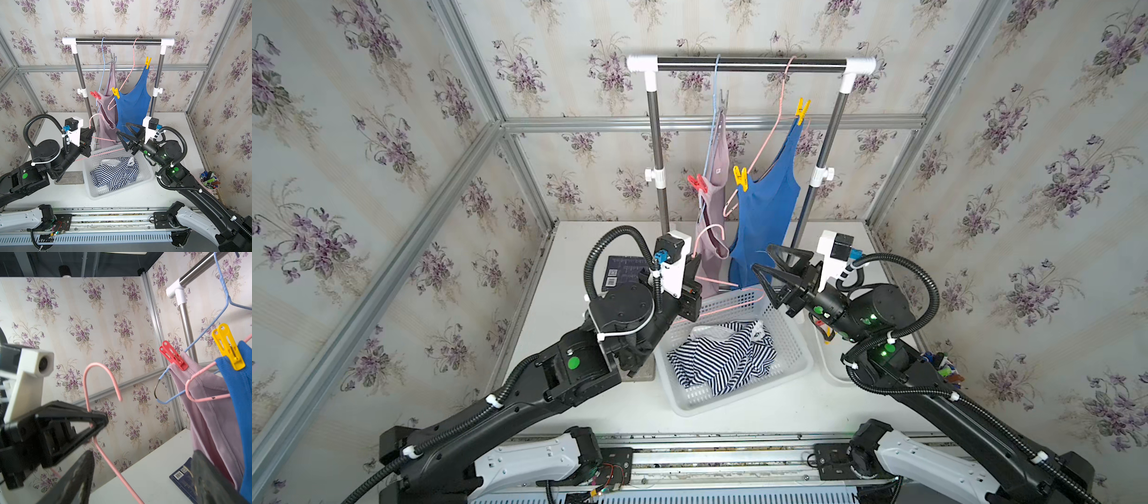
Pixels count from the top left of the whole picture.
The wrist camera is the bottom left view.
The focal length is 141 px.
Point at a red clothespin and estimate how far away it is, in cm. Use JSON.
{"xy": [174, 358], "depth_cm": 23.3}
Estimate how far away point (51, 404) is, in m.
0.19
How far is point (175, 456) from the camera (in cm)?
71.2
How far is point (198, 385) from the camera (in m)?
0.23
